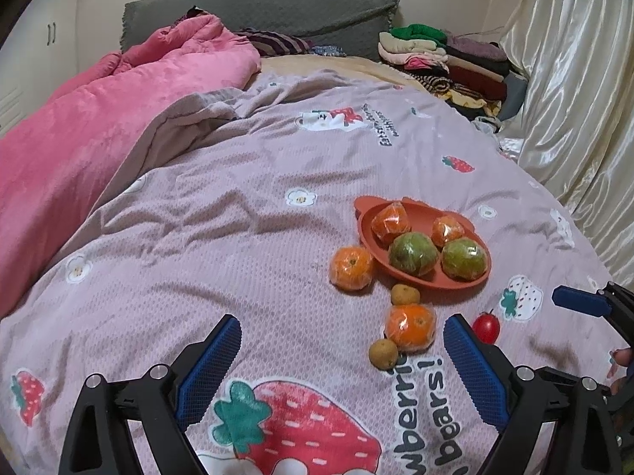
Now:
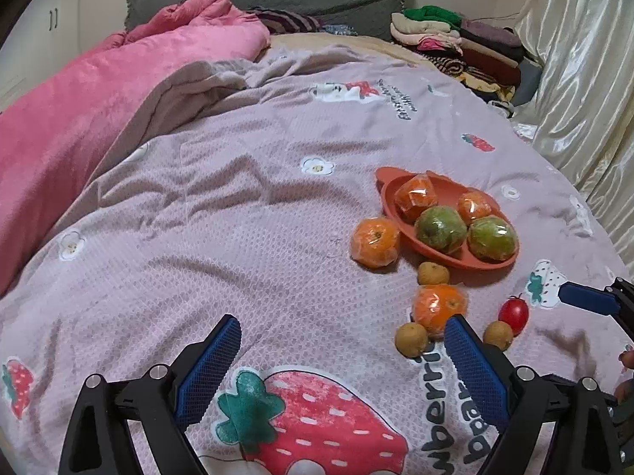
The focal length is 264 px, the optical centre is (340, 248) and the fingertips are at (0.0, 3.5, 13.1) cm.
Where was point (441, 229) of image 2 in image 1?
[411, 254]
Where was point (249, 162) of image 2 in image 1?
[239, 196]
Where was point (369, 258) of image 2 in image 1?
[345, 283]
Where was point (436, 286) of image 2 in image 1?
[406, 306]
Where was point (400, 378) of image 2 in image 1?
[374, 388]
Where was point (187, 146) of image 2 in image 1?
[182, 178]
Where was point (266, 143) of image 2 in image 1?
[254, 176]
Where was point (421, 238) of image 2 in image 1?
[393, 263]
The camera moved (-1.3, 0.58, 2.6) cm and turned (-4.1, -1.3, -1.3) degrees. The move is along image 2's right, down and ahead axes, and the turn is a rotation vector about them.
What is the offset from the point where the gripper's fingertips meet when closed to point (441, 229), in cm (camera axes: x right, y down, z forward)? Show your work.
In image 1: (411, 254)
Lens distortion: too large to triangulate
Depth by eye ≈ 20.3 cm
Right of the camera ≈ 8.2 cm
Down from the camera ≈ -1.6 cm
From the fingertips = (right, down, depth) - fingertips = (8.2, -1.6, 20.3) - (0.0, 3.5, 13.1) = (8.2, -5.1, 7.2) cm
Would the fingertips close on that exact spot? no
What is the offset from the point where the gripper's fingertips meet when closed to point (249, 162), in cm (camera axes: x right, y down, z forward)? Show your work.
In image 1: (239, 196)
Lens distortion: too large to triangulate
Depth by eye ≈ 22.9 cm
Right of the camera ≈ -8.6 cm
Down from the camera ≈ -8.1 cm
From the fingertips = (right, down, depth) - fingertips = (-8.6, -8.1, 22.9) - (0.0, 3.5, 13.1) = (-8.6, -11.6, 9.8) cm
Would the fingertips close on that exact spot? no
